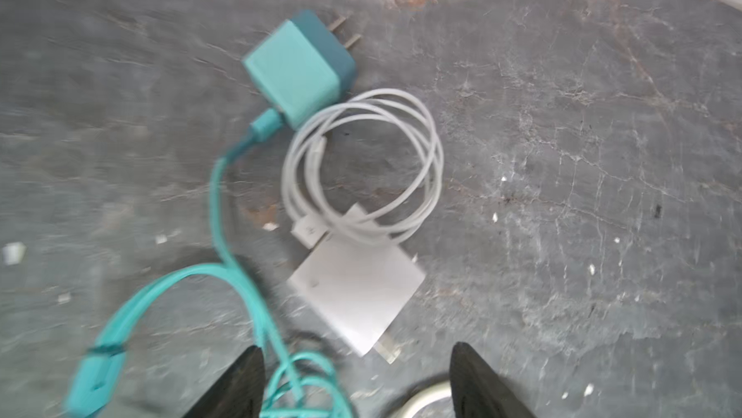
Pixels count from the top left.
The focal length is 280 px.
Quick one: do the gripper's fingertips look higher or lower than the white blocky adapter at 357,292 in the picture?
lower
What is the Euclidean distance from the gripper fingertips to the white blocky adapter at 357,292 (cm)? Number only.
4.2
